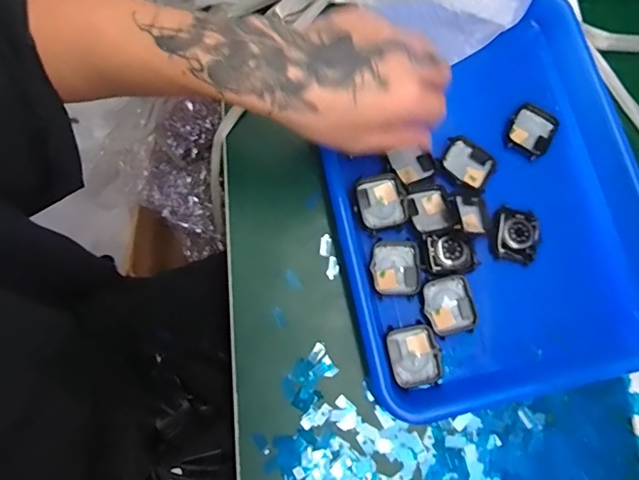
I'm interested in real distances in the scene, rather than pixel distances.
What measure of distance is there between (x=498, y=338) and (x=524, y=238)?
0.273 feet

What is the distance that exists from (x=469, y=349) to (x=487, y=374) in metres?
0.024

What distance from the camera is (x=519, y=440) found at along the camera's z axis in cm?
35.0

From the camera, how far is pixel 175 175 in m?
0.919

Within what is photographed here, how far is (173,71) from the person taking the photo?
288 millimetres

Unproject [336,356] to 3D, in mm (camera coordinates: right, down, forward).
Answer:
(13, 89, 358)

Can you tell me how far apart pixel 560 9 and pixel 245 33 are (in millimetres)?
300

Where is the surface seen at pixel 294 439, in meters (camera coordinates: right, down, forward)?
(-0.018, 0.146, 0.344)

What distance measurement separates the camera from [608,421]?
0.359 meters

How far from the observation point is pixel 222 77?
28.1 centimetres

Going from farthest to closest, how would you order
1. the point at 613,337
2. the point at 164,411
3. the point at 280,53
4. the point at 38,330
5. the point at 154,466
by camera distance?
the point at 164,411 → the point at 154,466 → the point at 613,337 → the point at 38,330 → the point at 280,53

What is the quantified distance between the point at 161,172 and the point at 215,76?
67.5 centimetres

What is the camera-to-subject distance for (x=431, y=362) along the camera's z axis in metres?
0.354

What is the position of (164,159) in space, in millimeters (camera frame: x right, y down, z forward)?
(-301, -157, 913)

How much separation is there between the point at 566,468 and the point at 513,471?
0.129ft

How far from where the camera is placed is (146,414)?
0.431 meters

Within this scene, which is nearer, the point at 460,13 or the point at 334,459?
the point at 334,459

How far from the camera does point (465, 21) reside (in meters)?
0.404

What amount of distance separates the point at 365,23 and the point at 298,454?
0.298 metres

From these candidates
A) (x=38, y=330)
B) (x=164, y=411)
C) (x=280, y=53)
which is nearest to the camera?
(x=280, y=53)

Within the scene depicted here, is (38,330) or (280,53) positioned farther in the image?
(38,330)

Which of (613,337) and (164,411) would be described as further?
(164,411)

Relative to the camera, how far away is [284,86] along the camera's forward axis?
279 millimetres
